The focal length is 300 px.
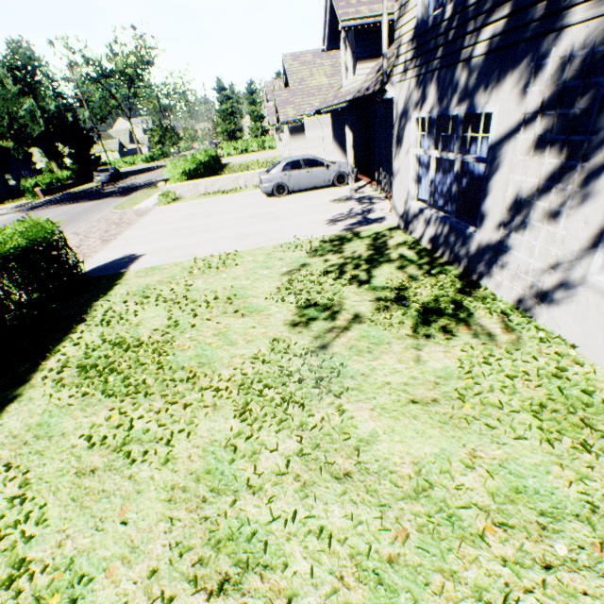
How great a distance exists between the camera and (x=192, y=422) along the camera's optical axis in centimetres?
377

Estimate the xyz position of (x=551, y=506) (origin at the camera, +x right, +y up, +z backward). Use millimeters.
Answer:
(2095, -1715, -2535)

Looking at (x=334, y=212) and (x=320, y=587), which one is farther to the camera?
(x=334, y=212)

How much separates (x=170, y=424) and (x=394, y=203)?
8.04 m

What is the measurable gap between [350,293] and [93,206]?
22893mm

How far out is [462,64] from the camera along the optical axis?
5.03 m

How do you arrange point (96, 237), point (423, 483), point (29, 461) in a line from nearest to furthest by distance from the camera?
point (423, 483) < point (29, 461) < point (96, 237)

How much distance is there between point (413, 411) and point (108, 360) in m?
4.87

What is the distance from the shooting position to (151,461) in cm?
337

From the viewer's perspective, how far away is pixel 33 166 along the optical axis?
43031 millimetres

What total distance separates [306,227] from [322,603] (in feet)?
29.9

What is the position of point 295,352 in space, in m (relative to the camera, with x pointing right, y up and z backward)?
(-0.09, -0.77, -4.62)

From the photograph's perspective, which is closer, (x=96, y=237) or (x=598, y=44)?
(x=598, y=44)

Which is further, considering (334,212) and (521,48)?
(334,212)

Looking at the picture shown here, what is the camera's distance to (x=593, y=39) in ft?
10.1

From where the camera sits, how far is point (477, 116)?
5.31 meters

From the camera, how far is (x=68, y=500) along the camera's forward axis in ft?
10.4

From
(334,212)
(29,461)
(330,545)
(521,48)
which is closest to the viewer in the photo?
(330,545)

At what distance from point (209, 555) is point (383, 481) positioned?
5.38 ft

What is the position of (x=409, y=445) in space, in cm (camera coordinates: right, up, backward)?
(112, -150, -316)

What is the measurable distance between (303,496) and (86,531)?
2094 mm

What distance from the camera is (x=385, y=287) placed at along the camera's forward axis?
19.8 ft

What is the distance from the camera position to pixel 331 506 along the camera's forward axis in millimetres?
2768
